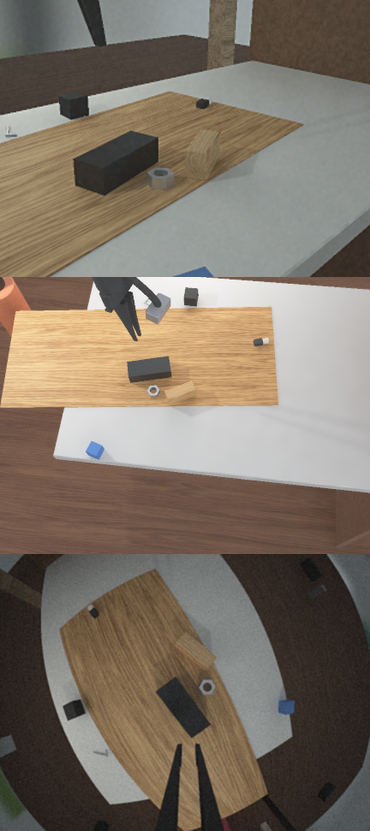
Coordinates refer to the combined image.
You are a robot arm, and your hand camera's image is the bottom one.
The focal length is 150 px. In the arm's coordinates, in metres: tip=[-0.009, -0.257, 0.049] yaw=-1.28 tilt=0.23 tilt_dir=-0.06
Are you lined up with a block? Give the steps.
Block: pixel (183, 707)
Going straight down, the gripper lands at: (182, 716)
Error right in the image ≈ 0.001 m
Error up in the image ≈ 0.016 m
Image right, in the arm's axes = (cos(yaw), sin(yaw)) = (cos(-1.28), sin(-1.28)) = (0.287, -0.958)
Image up, in the arm's axes = (-sin(yaw), cos(yaw)) = (0.958, 0.287)
Move = error right × image right + error up × image up = 0.001 × (0.287, -0.958) + 0.016 × (0.958, 0.287) = (0.016, 0.004) m
New position = tip + move = (-0.009, -0.257) + (0.016, 0.004) = (0.007, -0.253) m
Length of the move = √(0.016² + 0.004²) = 0.016 m
Lined up (within 0.02 m)? 0.016 < 0.02, so yes
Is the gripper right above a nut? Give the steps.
Nut: pixel (211, 687)
Going straight down, the gripper lands at: (182, 716)
Error right in the image ≈ 0.053 m
Error up in the image ≈ 0.048 m
Image right, in the arm's axes = (cos(yaw), sin(yaw)) = (cos(-1.28), sin(-1.28)) = (0.287, -0.958)
Image up, in the arm's axes = (-sin(yaw), cos(yaw)) = (0.958, 0.287)
Move = error right × image right + error up × image up = 0.053 × (0.287, -0.958) + 0.048 × (0.958, 0.287) = (0.061, -0.037) m
New position = tip + move = (-0.009, -0.257) + (0.061, -0.037) = (0.052, -0.294) m
Length of the move = √(0.061² + (-0.037)²) = 0.071 m
Lined up (within 0.02 m)? 0.071 ≥ 0.02, so no
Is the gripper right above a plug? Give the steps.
Plug: pixel (93, 612)
Going straight down, the gripper lands at: (182, 716)
Error right in the image ≈ -0.183 m
Error up in the image ≈ 0.212 m
Image right, in the arm's axes = (cos(yaw), sin(yaw)) = (cos(-1.28), sin(-1.28)) = (0.287, -0.958)
Image up, in the arm's axes = (-sin(yaw), cos(yaw)) = (0.958, 0.287)
Move = error right × image right + error up × image up = -0.183 × (0.287, -0.958) + 0.212 × (0.958, 0.287) = (0.151, 0.236) m
New position = tip + move = (-0.009, -0.257) + (0.151, 0.236) = (0.142, -0.021) m
Length of the move = √(0.151² + 0.236²) = 0.280 m
Lined up (within 0.02 m)? 0.280 ≥ 0.02, so no
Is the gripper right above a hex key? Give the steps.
Hex key: pixel (102, 754)
Going straight down, the gripper lands at: (182, 716)
Error right in the image ≈ -0.177 m
Error up in the image ≈ -0.093 m
Image right, in the arm's axes = (cos(yaw), sin(yaw)) = (cos(-1.28), sin(-1.28)) = (0.287, -0.958)
Image up, in the arm's axes = (-sin(yaw), cos(yaw)) = (0.958, 0.287)
Move = error right × image right + error up × image up = -0.177 × (0.287, -0.958) + (-0.093) × (0.958, 0.287) = (-0.140, 0.143) m
New position = tip + move = (-0.009, -0.257) + (-0.140, 0.143) = (-0.149, -0.114) m
Length of the move = √((-0.140)² + 0.143²) = 0.200 m
Lined up (within 0.02 m)? 0.200 ≥ 0.02, so no
